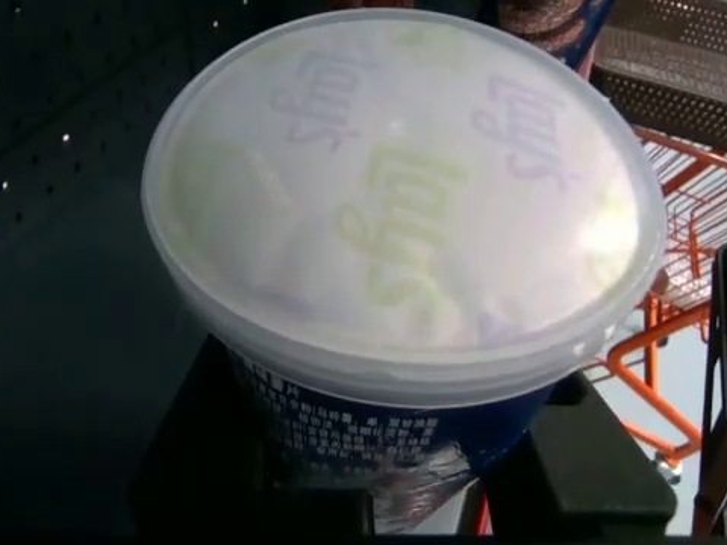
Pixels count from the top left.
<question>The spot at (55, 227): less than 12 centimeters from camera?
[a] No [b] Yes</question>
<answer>a</answer>
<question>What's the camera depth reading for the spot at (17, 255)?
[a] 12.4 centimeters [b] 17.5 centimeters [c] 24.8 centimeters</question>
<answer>c</answer>
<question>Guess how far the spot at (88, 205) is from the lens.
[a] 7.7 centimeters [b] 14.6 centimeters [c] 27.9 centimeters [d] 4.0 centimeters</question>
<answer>c</answer>
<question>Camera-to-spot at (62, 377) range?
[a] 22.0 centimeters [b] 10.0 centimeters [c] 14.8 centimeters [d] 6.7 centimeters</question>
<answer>a</answer>
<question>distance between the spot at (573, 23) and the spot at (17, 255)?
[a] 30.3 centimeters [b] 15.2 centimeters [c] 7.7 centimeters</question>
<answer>a</answer>
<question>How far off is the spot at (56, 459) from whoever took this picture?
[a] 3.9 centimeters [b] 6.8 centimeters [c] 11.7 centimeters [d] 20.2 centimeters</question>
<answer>d</answer>
